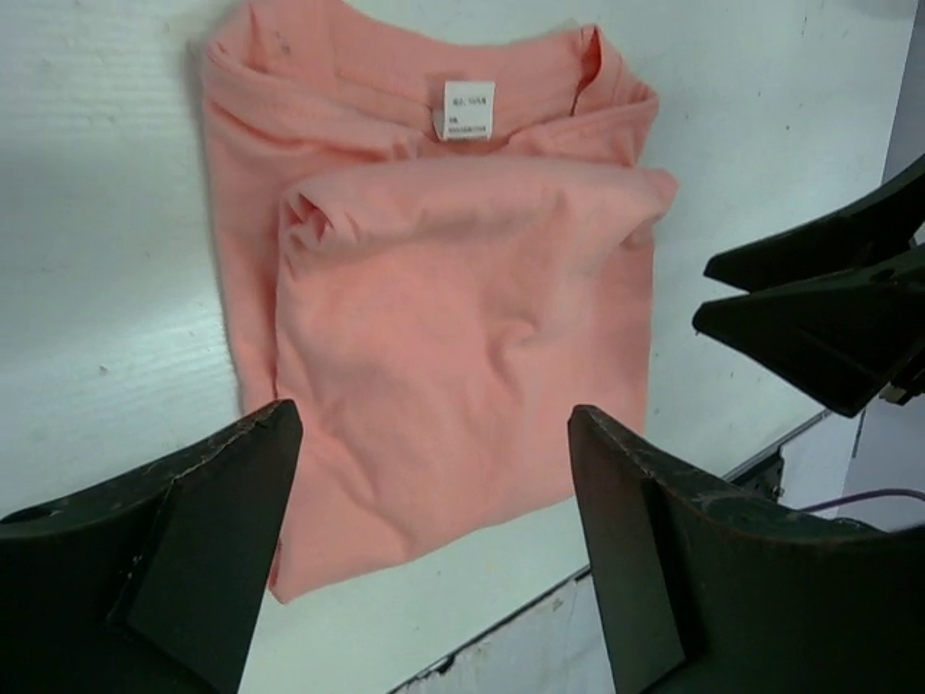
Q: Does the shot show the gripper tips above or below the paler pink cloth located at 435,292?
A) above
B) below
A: B
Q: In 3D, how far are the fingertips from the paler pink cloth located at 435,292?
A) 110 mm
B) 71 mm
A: A
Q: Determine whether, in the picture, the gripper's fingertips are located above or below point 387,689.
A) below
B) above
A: B
